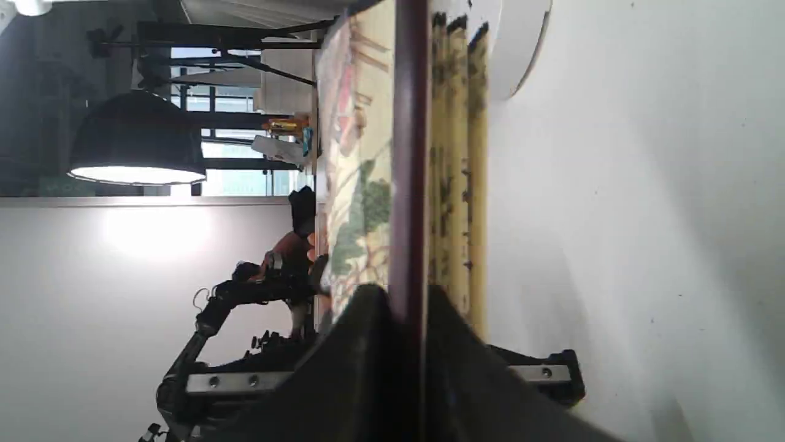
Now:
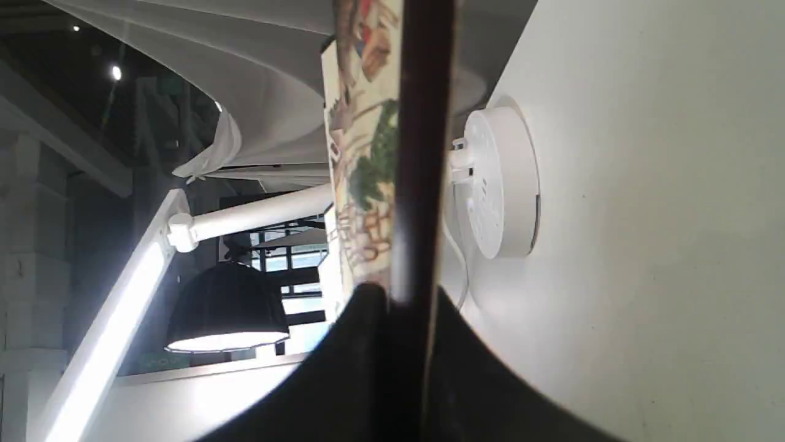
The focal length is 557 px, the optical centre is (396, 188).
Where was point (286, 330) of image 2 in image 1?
[202, 172]
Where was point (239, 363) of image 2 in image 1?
[152, 199]
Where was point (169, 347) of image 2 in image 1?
[72, 173]
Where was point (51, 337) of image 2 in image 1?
out of view
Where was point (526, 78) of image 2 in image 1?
out of view
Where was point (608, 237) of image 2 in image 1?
[671, 61]
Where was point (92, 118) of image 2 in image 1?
out of view
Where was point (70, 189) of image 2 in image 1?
out of view
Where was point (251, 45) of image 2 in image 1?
out of view
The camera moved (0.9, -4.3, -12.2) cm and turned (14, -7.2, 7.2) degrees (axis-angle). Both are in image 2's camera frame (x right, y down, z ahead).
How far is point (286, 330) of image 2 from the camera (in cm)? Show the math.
Match in image 1: (202, 172)
Lens distortion: small
Without the rotation = (202, 172) rotated by (-14, 7.2, -7.2) degrees = (282, 328)
Parallax in x = 282 - 286 = -4 px, too small to triangulate
Depth by eye ≈ 348.0 cm
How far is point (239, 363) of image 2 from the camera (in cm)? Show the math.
Match in image 1: (152, 199)
Lens distortion: small
Without the rotation = (152, 199) rotated by (-14, 7.2, -7.2) degrees = (235, 361)
Parallax in x = 235 - 239 = -4 px, too small to triangulate
Depth by eye ≈ 364.8 cm
